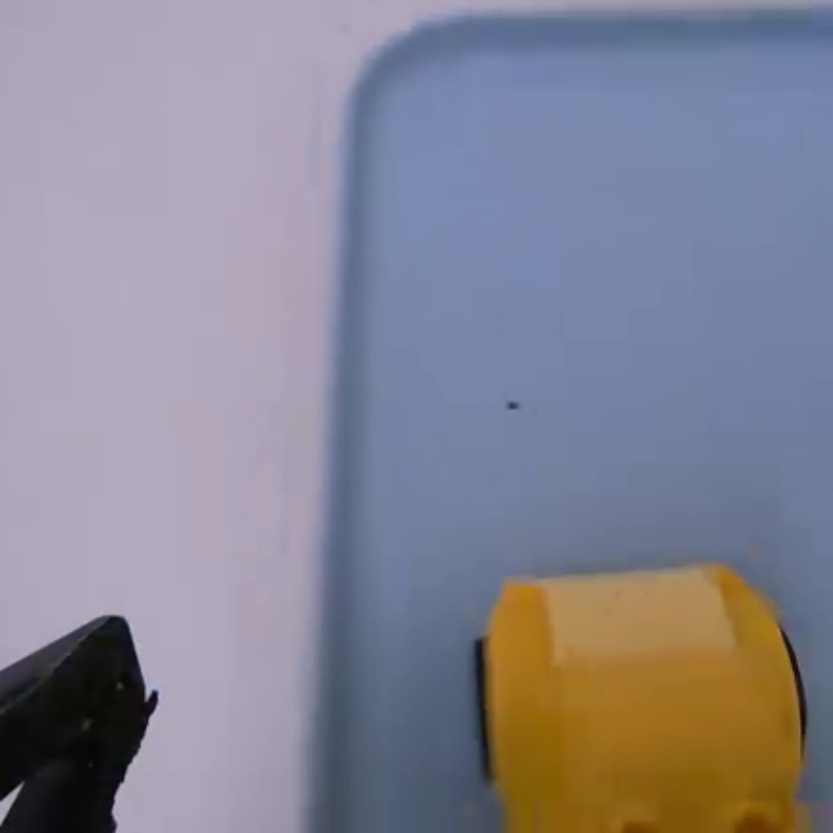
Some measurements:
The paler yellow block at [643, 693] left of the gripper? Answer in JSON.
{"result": false}
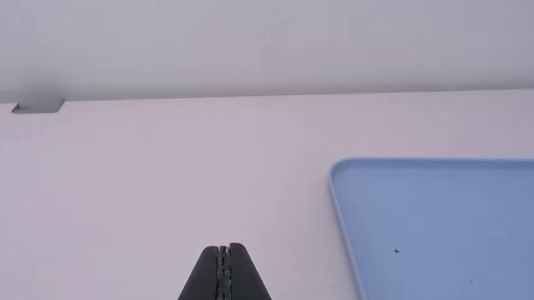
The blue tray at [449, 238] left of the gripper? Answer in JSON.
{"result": false}
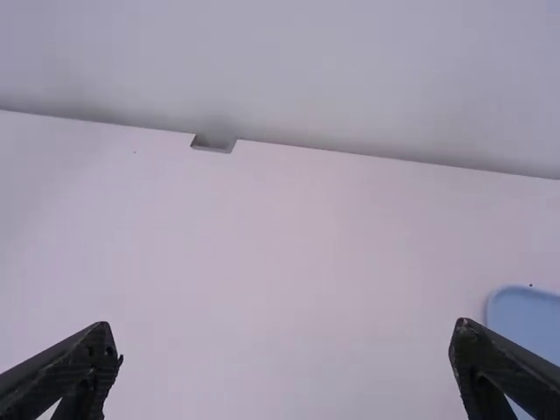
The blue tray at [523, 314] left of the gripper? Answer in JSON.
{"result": false}
